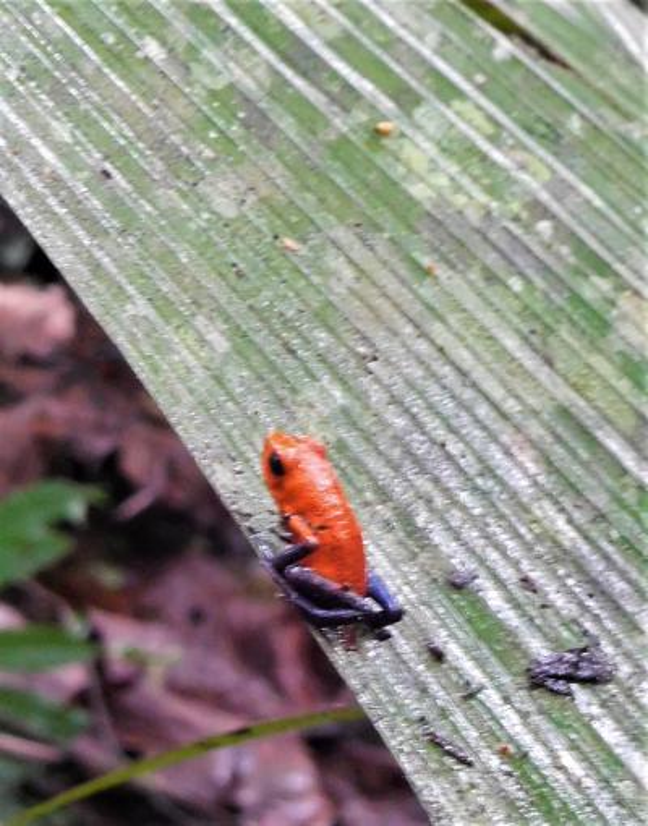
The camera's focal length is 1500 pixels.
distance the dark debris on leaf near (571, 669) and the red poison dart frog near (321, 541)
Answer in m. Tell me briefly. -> Close to 0.029 m.
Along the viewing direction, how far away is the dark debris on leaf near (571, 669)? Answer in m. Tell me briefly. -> Its depth is about 0.134 m.
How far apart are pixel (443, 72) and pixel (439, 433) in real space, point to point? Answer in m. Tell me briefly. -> Close to 0.052 m.
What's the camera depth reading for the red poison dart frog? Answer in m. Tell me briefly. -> The red poison dart frog sits about 0.149 m away.
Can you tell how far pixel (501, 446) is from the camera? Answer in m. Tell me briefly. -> About 0.150 m.
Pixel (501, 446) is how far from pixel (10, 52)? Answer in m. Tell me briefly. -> I get 0.066 m.
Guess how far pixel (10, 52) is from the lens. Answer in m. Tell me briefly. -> It's about 0.159 m away.
